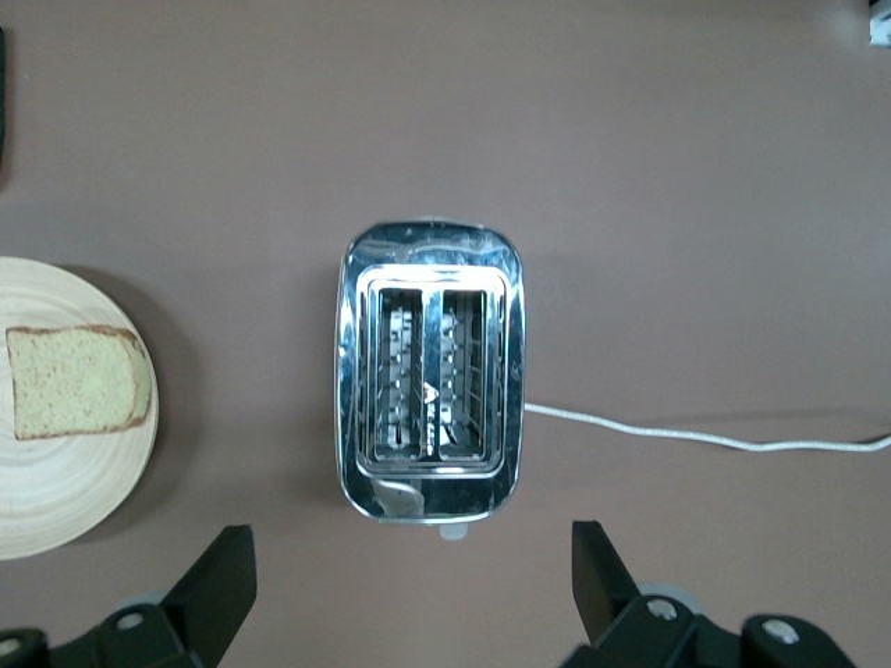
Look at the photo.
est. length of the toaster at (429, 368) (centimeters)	24.4
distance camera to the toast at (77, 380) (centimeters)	54.1
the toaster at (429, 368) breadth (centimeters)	15.5
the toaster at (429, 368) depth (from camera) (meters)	0.436
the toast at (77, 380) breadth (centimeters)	14.8
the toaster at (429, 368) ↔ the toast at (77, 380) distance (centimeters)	37.6
